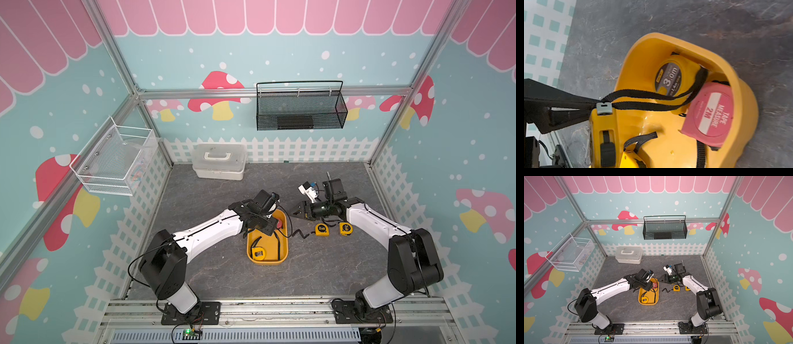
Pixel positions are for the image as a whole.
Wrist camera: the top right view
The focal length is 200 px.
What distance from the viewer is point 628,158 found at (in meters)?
0.285

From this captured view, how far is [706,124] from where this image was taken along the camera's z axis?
0.210m

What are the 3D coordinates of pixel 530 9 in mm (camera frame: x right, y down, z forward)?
(-391, -209, 585)

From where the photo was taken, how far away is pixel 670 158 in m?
0.261

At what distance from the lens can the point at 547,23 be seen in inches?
24.67

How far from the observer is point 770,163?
0.192 metres

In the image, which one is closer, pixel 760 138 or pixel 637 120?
pixel 760 138

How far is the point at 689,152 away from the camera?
0.803 ft

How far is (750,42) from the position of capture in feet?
0.740

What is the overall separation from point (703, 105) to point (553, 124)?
0.158 metres

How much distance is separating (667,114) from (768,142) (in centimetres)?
12.0

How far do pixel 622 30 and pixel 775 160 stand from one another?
318 millimetres

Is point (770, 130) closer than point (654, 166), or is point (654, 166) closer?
point (770, 130)

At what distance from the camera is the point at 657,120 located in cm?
28.8

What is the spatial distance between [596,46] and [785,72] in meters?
0.387

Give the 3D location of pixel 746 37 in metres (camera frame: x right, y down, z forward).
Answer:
(0.088, -0.043, 0.230)

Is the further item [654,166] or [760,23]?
[654,166]
